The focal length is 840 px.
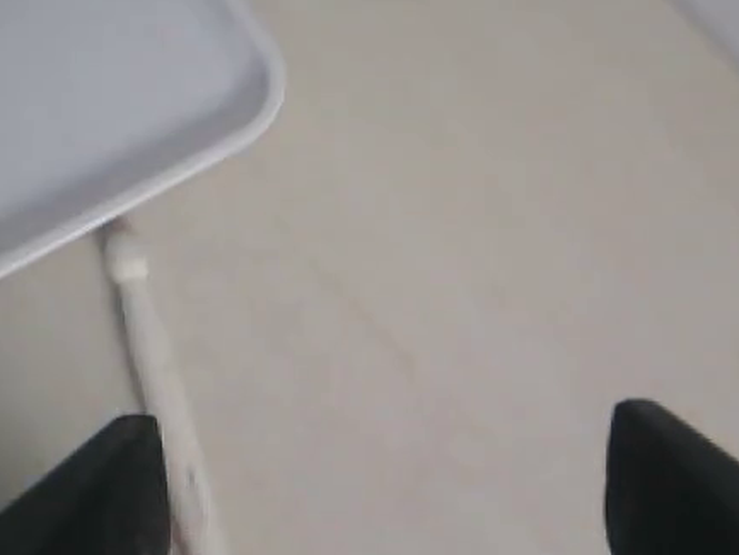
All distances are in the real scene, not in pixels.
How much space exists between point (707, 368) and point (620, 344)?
0.127 ft

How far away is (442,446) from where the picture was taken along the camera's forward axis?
12.31 inches

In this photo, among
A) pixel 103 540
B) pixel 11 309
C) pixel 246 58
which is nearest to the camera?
pixel 103 540

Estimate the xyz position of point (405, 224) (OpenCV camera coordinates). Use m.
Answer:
(0.014, -0.021, 0.326)

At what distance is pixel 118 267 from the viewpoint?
11.98 inches

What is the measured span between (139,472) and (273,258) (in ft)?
0.69

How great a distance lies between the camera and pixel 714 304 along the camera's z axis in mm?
347

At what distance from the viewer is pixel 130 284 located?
0.996ft

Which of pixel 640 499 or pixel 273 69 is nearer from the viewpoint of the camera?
pixel 640 499

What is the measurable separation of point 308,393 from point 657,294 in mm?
147

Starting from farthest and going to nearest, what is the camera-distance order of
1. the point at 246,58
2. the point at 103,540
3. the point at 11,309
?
1. the point at 246,58
2. the point at 11,309
3. the point at 103,540

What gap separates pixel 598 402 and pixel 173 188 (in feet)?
0.59

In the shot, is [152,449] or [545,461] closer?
[152,449]

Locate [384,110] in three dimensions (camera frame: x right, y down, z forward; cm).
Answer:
(0.6, -6.7, 33.4)

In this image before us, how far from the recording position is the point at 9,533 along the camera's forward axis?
87mm

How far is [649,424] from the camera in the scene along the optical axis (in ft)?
0.35

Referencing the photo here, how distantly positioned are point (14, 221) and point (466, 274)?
167 mm

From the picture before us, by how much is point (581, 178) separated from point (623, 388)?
0.282 ft

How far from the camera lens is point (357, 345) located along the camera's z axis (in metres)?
0.31

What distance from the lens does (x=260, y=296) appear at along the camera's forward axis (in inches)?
12.27

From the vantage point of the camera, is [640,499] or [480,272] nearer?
[640,499]

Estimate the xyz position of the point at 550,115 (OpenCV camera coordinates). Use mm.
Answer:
(76, -68, 348)

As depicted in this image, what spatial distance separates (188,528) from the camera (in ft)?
0.93
